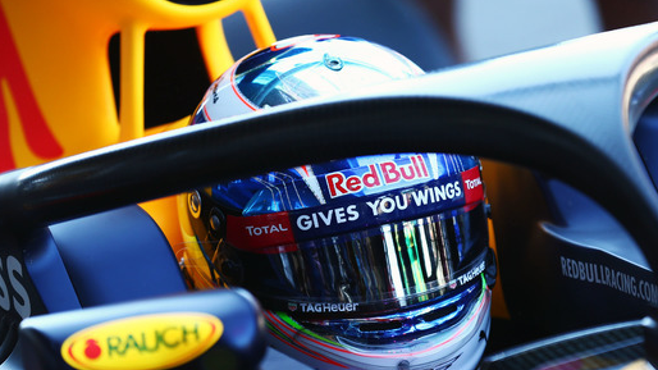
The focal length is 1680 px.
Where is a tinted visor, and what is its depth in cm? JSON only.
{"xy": [371, 265], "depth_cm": 141.2}
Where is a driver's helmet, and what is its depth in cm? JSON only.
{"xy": [348, 236], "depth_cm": 140.7}
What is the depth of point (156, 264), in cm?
138.0
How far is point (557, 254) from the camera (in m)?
1.571
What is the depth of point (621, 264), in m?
1.468
